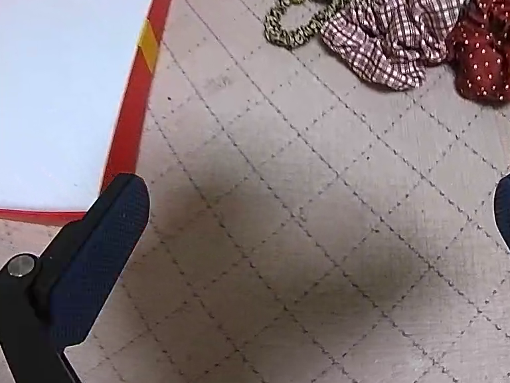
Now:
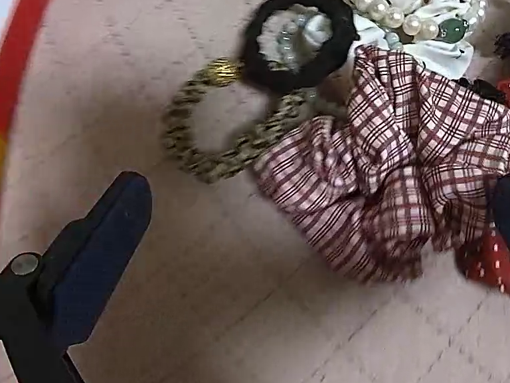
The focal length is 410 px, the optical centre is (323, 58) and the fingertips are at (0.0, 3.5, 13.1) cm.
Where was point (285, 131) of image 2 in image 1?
[336, 11]
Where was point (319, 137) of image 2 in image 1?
[353, 4]
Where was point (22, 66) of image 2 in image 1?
[165, 11]
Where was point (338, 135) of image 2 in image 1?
[364, 0]
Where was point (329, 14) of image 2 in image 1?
out of view
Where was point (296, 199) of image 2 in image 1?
[344, 40]
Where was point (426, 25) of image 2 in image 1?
out of view
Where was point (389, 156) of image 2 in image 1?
[390, 2]
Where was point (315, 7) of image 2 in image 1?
out of view
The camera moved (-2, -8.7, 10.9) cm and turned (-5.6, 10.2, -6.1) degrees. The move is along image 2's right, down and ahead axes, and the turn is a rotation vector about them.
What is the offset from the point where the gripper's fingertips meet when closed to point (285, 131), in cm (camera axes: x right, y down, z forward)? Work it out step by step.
Match in image 1: (336, 11)
Lens distortion: small
Without the rotation = (336, 11) rotated by (5.6, -10.2, 6.1) degrees = (270, -33)
Shift in y = -33 − 131 = -164 px
Pixels from centre = -33 − 58 = -91 px
Depth = (focal length × move down − pixels from centre × move ahead) / shift = (410 × (-8.7) − (-91) × 10.9) / (-164) = (-3567 − (-991.9)) / (-164) = -2575.1 / (-164) = 15.7 cm
Right of the camera = (x − centre x) × depth / focal length = (285 − 323) × 15.7 / 410 = -1.5 cm
Down from the camera = (y − centre y) × depth / focal length = (131 − 58) × 15.7 / 410 = 2.8 cm
Offset = (right, down, depth) − fingertips = (-1.5, 2.8, 15.7) − (0.0, 3.5, 13.1) = (-1.5, -0.7, 2.6) cm
Between the fingers? no
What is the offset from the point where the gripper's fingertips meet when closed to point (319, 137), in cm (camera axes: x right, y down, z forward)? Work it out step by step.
Match in image 1: (353, 4)
Lens distortion: small
Without the rotation = (353, 4) rotated by (5.6, -10.2, 6.1) degrees = (288, -38)
Shift in y = -38 − 137 = -175 px
Pixels from centre = -38 − 58 = -96 px
Depth = (focal length × move down − pixels from centre × move ahead) / shift = (410 × (-8.7) − (-96) × 10.9) / (-175) = (-3567 − (-1046.4)) / (-175) = -2520.6 / (-175) = 14.4 cm
Right of the camera = (x − centre x) × depth / focal length = (319 − 323) × 14.4 / 410 = -0.1 cm
Down from the camera = (y − centre y) × depth / focal length = (137 − 58) × 14.4 / 410 = 2.8 cm
Offset = (right, down, depth) − fingertips = (-0.1, 2.8, 14.4) − (0.0, 3.5, 13.1) = (-0.1, -0.7, 1.3) cm
Between the fingers? maybe
